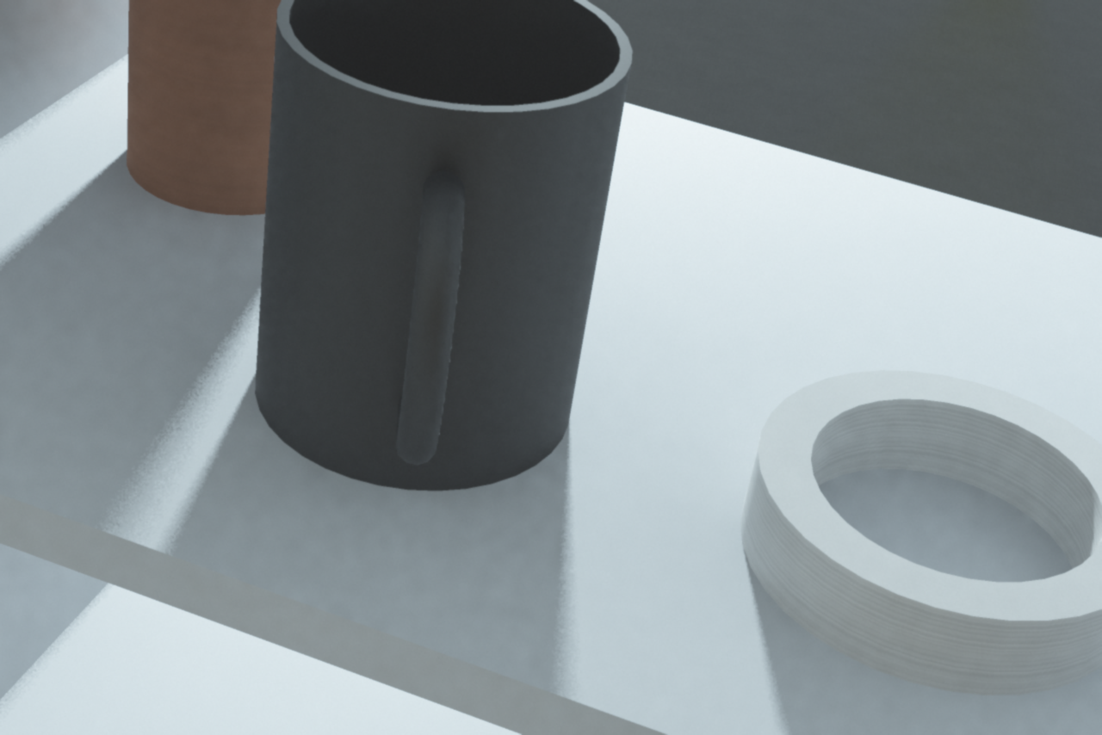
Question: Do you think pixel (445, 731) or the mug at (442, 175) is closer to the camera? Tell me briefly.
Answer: It looks like the mug at (442, 175) is nearer.

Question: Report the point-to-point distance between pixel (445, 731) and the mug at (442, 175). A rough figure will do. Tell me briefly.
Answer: roughly 38 cm

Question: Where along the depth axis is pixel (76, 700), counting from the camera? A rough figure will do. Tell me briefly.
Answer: I'd estimate 74 cm.

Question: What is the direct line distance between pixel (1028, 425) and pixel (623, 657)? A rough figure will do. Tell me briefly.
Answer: About 14 cm apart.

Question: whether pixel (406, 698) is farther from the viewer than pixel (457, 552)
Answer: Yep

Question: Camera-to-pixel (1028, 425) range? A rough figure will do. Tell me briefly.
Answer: 51 cm from the camera.

